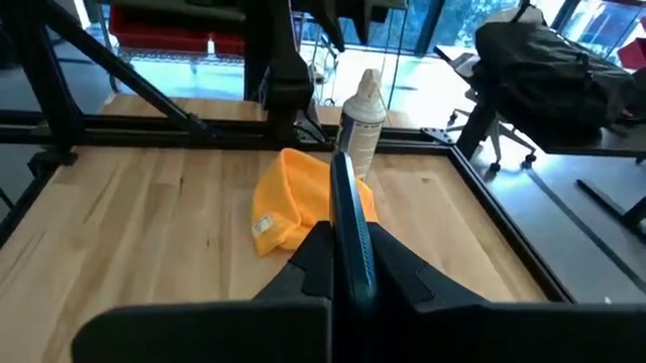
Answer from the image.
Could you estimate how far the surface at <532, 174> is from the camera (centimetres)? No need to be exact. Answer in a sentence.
The camera sees the surface at <532, 174> at a depth of 230 centimetres.
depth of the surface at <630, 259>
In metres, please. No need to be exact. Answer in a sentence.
From where the picture was taken, the surface at <630, 259> is about 1.81 metres away.
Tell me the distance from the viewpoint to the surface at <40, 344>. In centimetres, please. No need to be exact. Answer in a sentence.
The surface at <40, 344> has a depth from the camera of 33 centimetres.
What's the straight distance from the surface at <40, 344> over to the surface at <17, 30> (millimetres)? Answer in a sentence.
A string stretched from the surface at <40, 344> to the surface at <17, 30> would measure 397 millimetres.
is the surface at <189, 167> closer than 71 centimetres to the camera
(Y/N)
Y
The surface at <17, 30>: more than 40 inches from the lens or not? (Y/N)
N
